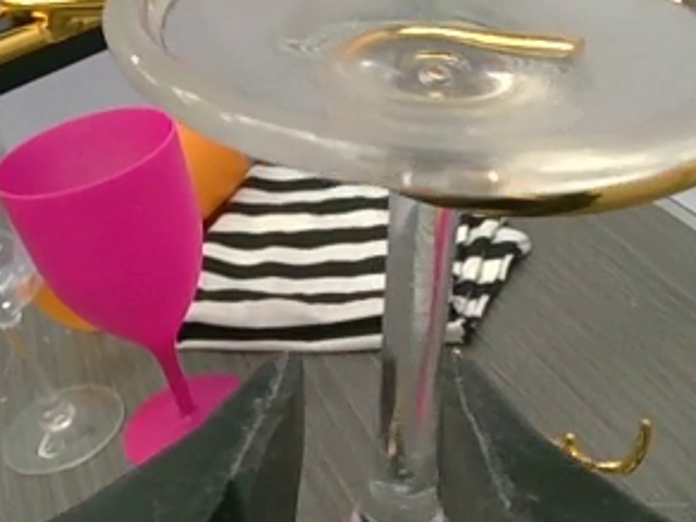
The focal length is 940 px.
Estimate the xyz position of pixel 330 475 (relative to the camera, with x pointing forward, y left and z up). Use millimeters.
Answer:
(450, 8, -103)

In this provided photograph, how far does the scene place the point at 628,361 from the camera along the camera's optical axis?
1.559ft

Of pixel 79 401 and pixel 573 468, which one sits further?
pixel 79 401

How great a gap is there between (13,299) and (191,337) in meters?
0.122

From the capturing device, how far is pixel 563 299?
52.8cm

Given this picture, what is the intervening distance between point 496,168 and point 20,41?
0.359ft

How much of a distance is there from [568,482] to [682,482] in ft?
1.138

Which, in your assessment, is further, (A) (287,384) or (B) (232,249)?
(B) (232,249)

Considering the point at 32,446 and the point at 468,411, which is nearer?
the point at 468,411

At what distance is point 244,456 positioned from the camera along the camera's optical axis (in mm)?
97

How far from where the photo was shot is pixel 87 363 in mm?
568

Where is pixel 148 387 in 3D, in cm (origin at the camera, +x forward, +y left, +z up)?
(53.7, 11.3, -7.2)

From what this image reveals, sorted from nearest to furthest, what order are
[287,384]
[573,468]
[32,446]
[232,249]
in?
[573,468] → [287,384] → [32,446] → [232,249]

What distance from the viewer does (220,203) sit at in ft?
2.175

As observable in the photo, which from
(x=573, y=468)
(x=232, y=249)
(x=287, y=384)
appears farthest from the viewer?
(x=232, y=249)

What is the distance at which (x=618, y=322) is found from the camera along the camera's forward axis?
1.647 feet

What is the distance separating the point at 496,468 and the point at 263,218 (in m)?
0.568

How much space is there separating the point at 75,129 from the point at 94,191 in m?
0.079

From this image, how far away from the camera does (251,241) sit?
2.071ft

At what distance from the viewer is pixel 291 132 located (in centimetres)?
9.0

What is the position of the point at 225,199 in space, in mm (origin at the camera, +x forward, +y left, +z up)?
(667, 86, 44)

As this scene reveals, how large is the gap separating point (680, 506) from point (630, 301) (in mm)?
146

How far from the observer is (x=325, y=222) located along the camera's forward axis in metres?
0.633
